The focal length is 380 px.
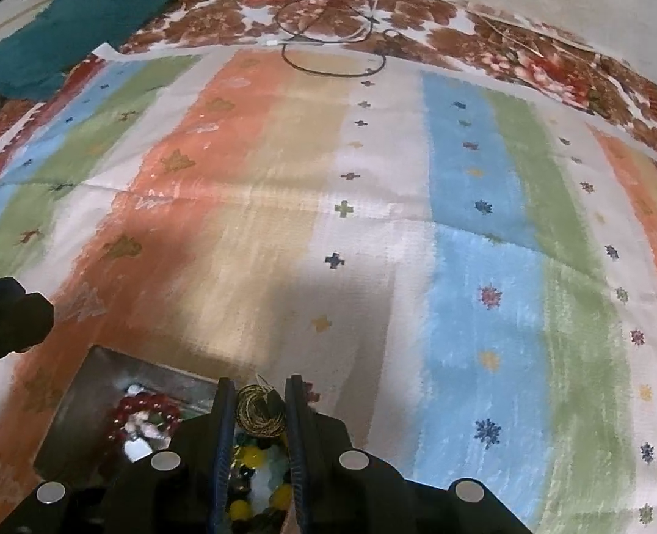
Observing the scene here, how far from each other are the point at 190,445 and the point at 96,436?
0.165m

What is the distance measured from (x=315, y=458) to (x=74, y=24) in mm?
929

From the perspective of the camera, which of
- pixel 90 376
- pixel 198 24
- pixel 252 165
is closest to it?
pixel 90 376

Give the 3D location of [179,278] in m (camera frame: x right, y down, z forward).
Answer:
(-0.120, 0.009, 0.287)

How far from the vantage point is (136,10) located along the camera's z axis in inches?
25.69

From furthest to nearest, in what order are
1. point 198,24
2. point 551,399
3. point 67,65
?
1. point 198,24
2. point 67,65
3. point 551,399

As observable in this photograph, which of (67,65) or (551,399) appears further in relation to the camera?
(67,65)

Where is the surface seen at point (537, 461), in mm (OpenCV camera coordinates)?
(155, 130, 211)

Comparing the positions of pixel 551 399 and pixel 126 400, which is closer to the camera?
pixel 126 400

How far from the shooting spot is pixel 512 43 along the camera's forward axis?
65.1 centimetres

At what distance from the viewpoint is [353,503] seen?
0.225ft

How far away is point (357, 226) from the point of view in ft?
1.072

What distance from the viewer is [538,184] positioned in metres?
0.400

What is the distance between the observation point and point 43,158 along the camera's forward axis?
1.304ft

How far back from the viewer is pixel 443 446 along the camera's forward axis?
0.217 meters

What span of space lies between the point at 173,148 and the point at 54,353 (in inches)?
10.53

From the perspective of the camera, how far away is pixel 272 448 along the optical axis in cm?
20.7

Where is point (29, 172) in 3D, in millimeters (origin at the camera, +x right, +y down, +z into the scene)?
(-396, -142, 380)

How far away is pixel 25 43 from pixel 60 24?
8.9 cm

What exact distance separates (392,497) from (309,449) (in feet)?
0.082

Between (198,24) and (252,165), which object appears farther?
(198,24)

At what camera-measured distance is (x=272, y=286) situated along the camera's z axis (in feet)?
0.951

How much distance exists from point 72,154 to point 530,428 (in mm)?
577
